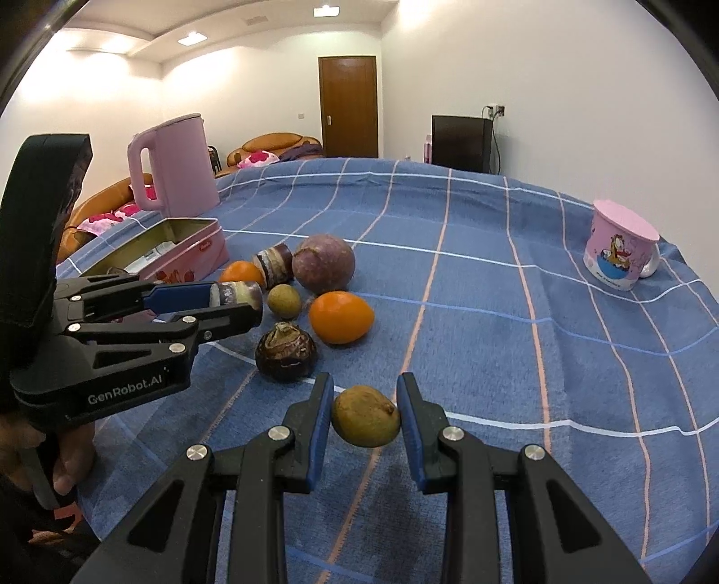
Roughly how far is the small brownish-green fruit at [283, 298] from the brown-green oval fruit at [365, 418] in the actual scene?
Close to 12.4 cm.
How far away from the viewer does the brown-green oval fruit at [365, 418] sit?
I'd say 9.9 cm.
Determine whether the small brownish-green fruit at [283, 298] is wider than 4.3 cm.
nope
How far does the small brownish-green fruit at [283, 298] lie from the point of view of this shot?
Close to 19.6 cm.
